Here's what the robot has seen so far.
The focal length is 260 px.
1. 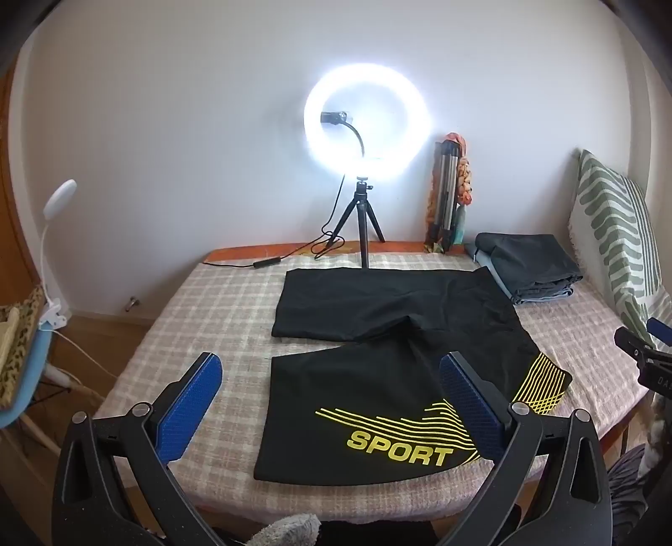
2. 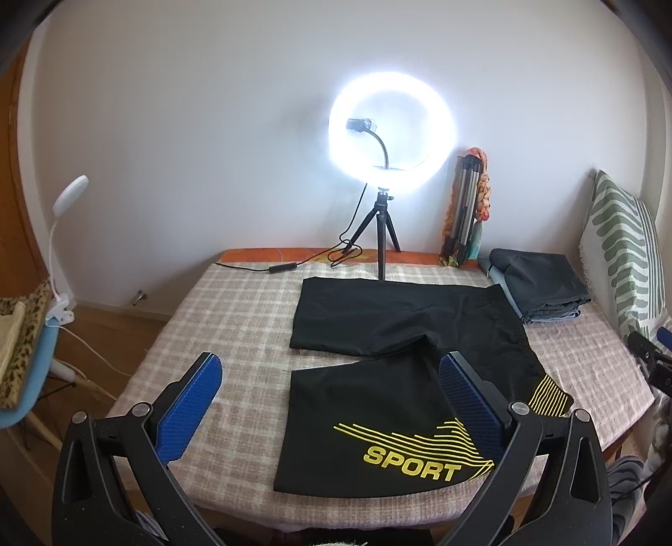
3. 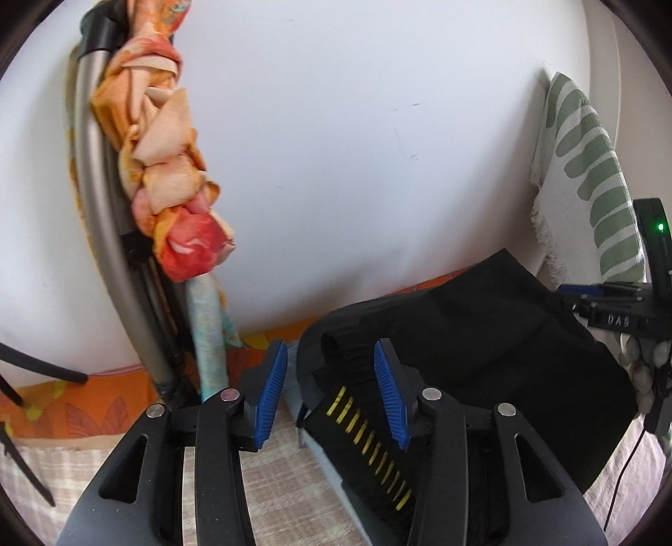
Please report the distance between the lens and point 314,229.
approximately 22.9cm
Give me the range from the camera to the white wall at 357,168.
approximately 21.1cm
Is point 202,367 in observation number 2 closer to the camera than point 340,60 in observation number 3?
yes
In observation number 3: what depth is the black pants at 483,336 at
approximately 16.4cm
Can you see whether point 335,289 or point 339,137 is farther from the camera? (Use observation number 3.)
point 335,289
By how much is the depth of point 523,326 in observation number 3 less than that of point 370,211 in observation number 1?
47.8cm
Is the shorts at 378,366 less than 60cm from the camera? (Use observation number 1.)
yes
